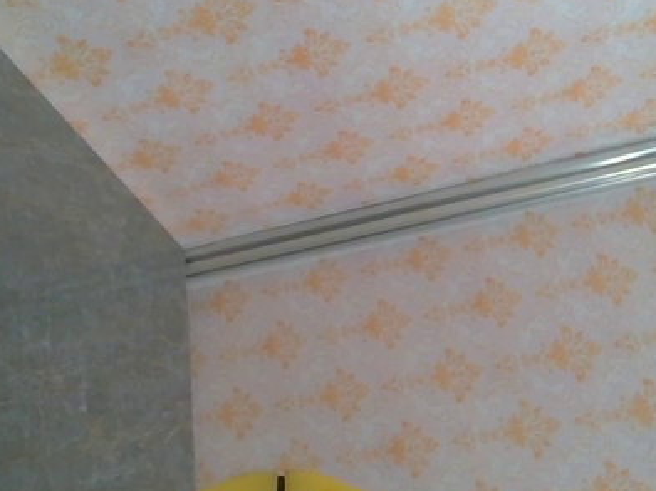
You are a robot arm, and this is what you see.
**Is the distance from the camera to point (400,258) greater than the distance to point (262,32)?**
yes

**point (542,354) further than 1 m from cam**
no

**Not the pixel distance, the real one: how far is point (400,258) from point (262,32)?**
0.347 m

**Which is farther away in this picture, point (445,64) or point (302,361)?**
point (302,361)

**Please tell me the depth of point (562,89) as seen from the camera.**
0.672 m

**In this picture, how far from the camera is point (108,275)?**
0.576 m

